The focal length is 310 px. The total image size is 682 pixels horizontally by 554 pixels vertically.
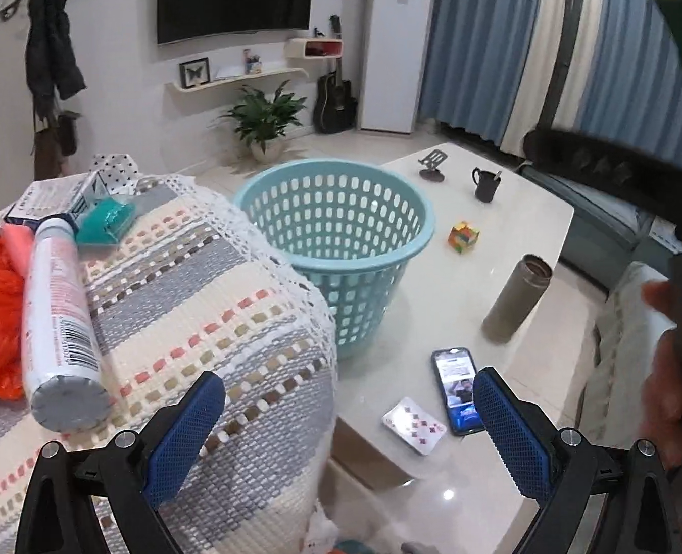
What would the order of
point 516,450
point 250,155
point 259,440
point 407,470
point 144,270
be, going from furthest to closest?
point 250,155, point 407,470, point 144,270, point 259,440, point 516,450

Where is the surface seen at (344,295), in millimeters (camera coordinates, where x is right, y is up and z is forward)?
(4, -21, 363)

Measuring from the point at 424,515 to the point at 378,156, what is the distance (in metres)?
2.067

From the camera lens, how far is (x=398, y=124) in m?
2.363

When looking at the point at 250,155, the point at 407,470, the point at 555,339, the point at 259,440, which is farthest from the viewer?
the point at 250,155

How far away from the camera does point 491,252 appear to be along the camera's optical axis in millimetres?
754

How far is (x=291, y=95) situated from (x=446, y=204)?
4.464ft

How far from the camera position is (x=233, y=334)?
16.6 cm

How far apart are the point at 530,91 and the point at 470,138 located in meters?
0.761

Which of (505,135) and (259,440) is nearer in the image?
(259,440)

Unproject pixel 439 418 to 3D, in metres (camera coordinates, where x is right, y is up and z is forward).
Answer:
(0.157, -0.227, 0.444)

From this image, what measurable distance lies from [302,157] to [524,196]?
1447 mm

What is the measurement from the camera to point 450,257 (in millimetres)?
725

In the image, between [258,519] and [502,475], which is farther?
[502,475]

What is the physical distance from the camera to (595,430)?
624 millimetres

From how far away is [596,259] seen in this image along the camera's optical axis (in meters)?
1.184

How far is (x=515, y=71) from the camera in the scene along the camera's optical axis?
1.726 m

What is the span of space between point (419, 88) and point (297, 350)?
2580mm

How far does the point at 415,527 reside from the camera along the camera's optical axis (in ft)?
1.921

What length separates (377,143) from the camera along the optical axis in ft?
7.443

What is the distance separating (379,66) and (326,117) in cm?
60.5

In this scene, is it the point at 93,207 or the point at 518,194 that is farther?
the point at 518,194

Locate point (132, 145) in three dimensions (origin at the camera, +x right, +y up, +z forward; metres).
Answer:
(-1.178, 0.748, 1.350)
